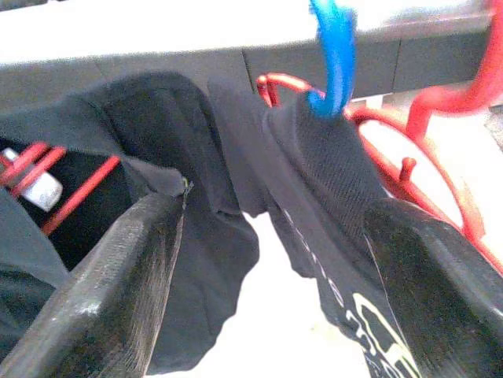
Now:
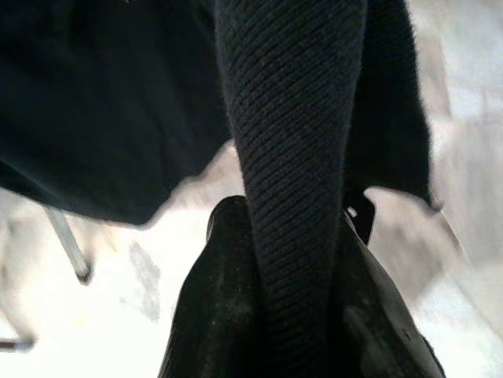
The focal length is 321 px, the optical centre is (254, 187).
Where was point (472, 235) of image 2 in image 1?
hidden
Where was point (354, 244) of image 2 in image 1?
on the gripper
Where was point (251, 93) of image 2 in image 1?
moved
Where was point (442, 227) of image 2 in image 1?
hidden
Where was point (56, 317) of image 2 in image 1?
out of view
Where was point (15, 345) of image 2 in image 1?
out of view
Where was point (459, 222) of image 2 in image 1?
hidden
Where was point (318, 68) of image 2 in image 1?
moved
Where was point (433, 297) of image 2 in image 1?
out of view
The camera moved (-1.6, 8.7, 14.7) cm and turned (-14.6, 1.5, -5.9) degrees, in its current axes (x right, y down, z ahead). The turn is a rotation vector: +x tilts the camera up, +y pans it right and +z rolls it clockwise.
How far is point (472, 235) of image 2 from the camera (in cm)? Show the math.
Match in image 1: hidden, so can't triangulate
Estimated depth ≈ 65.8 cm
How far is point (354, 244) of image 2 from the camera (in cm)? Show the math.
Match in image 1: it moves with the camera, so can't triangulate
Estimated depth ≈ 6.6 cm
